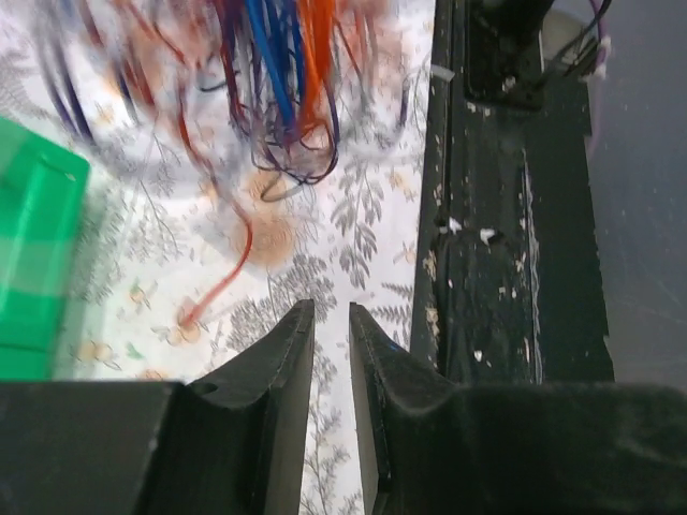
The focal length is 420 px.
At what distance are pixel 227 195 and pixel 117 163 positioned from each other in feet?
0.270

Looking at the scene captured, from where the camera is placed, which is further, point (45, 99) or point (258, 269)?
point (45, 99)

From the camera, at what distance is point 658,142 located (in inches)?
14.56

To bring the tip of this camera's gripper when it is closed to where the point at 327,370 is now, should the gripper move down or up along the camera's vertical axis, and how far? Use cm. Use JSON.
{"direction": "down", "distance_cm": 5.0}

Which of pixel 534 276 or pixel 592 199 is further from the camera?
pixel 592 199

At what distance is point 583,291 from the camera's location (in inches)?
12.05

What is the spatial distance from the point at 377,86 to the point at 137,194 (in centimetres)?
21.1

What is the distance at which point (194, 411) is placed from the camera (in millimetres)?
34

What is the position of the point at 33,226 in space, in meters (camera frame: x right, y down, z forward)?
(-0.168, -0.019, 0.232)

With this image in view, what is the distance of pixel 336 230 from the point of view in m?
0.301

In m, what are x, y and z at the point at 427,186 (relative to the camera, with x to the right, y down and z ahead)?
(0.072, -0.059, 0.328)

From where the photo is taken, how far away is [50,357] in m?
0.225

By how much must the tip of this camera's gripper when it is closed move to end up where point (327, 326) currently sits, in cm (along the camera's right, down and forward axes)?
(-0.3, 2.4, 12.5)

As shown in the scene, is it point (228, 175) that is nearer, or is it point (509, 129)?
point (228, 175)

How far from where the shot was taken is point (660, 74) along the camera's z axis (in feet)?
1.321

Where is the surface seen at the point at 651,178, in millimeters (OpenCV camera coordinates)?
(269, -70, 354)

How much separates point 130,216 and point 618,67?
1.496 feet

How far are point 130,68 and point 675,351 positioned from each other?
1.520 feet

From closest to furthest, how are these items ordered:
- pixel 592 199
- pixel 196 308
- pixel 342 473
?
1. pixel 342 473
2. pixel 196 308
3. pixel 592 199

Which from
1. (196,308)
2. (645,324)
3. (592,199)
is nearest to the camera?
(196,308)

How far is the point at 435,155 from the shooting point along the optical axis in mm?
339

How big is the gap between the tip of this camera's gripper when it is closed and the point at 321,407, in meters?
0.128

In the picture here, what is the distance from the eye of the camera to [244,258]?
285 mm

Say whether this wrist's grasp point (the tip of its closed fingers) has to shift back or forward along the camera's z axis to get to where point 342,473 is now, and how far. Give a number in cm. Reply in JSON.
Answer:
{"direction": "forward", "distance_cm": 9.4}

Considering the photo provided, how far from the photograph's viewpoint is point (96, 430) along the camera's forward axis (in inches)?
1.23

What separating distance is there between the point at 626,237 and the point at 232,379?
35.5cm

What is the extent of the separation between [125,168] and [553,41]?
0.403 m
